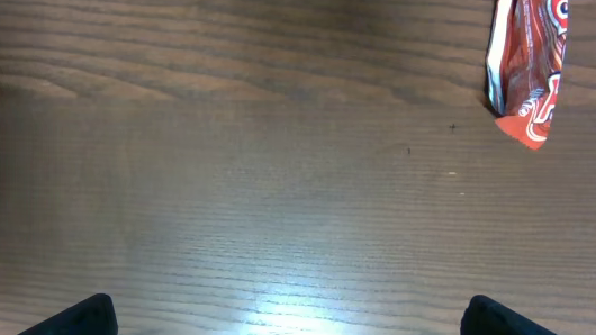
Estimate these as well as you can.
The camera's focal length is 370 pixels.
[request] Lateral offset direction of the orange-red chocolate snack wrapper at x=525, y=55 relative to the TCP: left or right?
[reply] Right
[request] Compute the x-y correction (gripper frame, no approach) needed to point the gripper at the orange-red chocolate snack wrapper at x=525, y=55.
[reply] Right 17.9 cm and up 4.1 cm
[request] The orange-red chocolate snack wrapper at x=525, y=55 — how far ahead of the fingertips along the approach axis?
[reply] Around 21.7 cm
